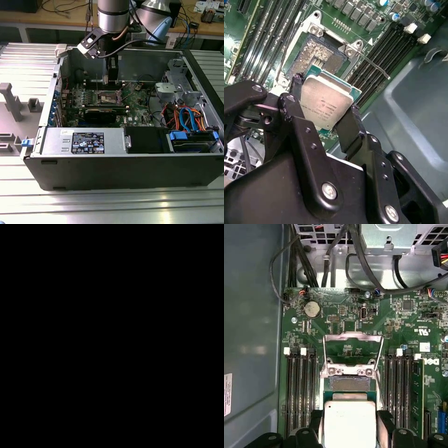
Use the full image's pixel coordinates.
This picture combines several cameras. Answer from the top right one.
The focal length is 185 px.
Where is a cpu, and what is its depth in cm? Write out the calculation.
Pixel: (325, 106)
Edge pixels: (301, 86), (345, 112)
Size in the image = sqrt((345 - 301)^2 + (112 - 86)^2) = 51 px
True size: about 4.2 cm
Depth = focal length * true size / size in the image = 185 * 4.2 / 51 = 15.2 cm
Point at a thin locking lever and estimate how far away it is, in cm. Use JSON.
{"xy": [374, 63], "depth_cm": 21.5}
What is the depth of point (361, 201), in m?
0.07
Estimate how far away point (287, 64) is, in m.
0.22
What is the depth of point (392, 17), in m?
0.18
